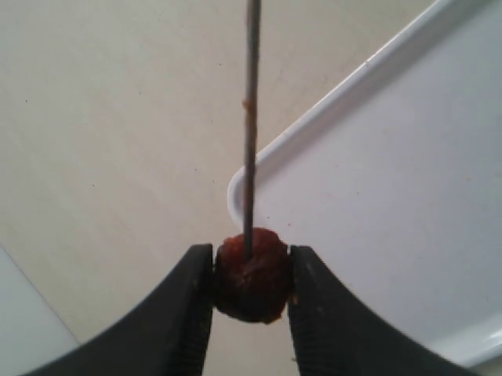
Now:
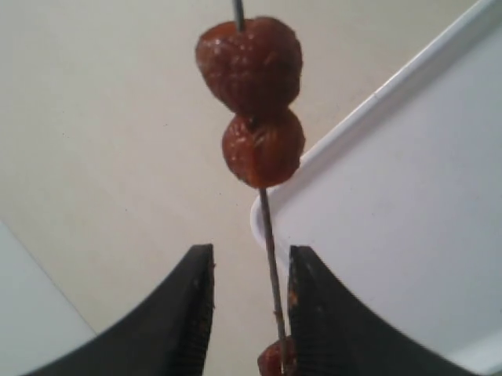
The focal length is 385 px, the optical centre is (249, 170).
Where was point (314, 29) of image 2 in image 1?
out of view
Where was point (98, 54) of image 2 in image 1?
[66, 12]
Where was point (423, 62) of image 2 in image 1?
[420, 28]
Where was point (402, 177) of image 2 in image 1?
[391, 154]
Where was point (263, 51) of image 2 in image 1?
moved
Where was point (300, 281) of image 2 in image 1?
on the gripper
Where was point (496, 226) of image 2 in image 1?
[488, 208]
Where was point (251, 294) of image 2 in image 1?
hidden
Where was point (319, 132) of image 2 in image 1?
[305, 104]
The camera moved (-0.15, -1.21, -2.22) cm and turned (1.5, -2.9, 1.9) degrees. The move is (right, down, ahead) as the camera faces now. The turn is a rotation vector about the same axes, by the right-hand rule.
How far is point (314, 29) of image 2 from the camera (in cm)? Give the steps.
In image 1: out of view, so can't triangulate
Depth: about 27.6 cm
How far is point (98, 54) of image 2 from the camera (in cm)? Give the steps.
In image 1: (66, 12)
Lens distortion: small
Without the rotation = (66, 12) rotated by (-1.5, 2.9, -1.9) degrees = (86, 33)
Shift in y = 33 - 54 = -21 px
Pixels from centre = 33 - 170 = -137 px
Depth = (focal length * move down - pixels from centre * move ahead) / shift = (385 * (-1.21) - (-137) * (-2.22)) / (-21) = (-465.85 - 304.14) / (-21) = -769.99 / (-21) = 36.7 cm
